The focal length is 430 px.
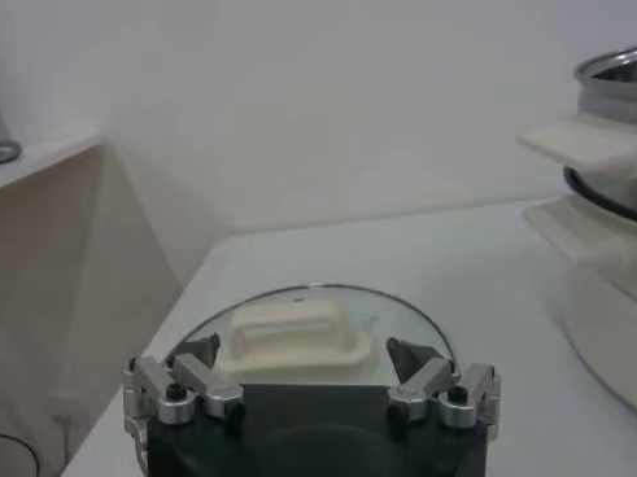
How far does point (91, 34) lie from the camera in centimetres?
61.8

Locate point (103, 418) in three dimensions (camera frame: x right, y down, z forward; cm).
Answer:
(-20.3, 16.9, 38.6)

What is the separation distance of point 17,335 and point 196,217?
1.718 ft

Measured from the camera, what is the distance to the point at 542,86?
0.602m

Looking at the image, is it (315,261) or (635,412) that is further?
(315,261)

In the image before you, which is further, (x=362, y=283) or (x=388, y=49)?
(x=388, y=49)

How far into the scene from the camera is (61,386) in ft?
3.014

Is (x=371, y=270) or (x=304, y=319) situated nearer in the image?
(x=304, y=319)

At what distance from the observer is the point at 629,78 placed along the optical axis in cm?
35.1

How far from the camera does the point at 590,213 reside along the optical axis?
289 mm

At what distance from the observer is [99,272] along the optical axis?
2.582 ft

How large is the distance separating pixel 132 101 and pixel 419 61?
1.433ft

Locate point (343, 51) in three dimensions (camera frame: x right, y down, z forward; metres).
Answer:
(0.034, -0.264, 0.604)

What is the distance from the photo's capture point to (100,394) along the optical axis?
91.6cm

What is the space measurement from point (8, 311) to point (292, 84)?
75.4 centimetres

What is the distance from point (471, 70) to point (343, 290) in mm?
359

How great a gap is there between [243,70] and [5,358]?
0.831 metres

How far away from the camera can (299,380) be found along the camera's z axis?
367 millimetres

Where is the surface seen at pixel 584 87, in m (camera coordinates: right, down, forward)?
(0.169, -0.096, 0.282)

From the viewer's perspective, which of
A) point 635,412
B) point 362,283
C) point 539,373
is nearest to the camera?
point 635,412

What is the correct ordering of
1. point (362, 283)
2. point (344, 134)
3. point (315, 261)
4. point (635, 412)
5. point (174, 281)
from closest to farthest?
point (635, 412), point (362, 283), point (315, 261), point (344, 134), point (174, 281)

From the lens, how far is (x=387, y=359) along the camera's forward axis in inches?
15.47

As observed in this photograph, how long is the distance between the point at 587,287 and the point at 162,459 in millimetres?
319
